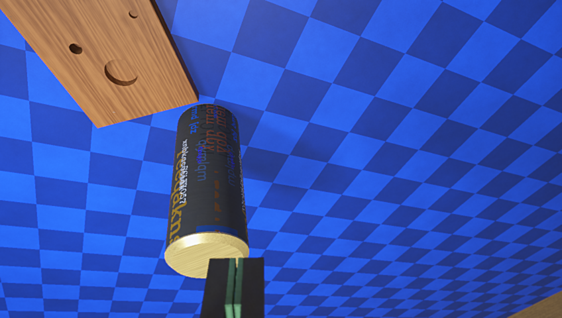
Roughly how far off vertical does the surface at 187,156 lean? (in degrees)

0

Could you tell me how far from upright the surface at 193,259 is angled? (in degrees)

90

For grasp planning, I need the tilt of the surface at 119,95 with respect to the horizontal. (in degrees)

0

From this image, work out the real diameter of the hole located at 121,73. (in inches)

1

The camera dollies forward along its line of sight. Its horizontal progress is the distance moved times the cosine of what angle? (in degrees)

43

